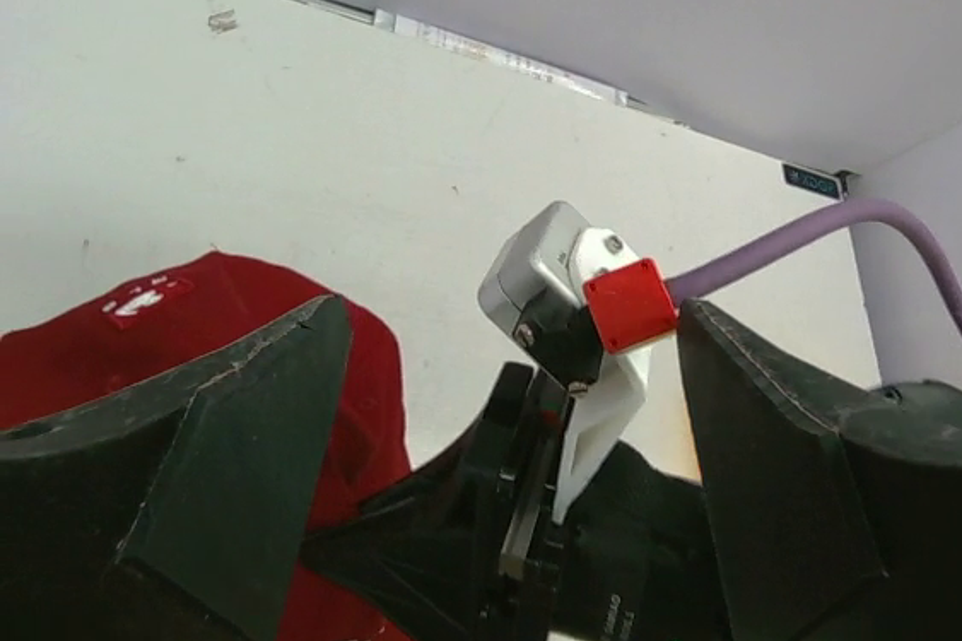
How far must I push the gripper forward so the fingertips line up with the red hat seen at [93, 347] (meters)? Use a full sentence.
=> Along the tool axis, the red hat seen at [93, 347] sits beyond the tool tip by 0.058 m.
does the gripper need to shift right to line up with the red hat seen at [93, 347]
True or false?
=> false
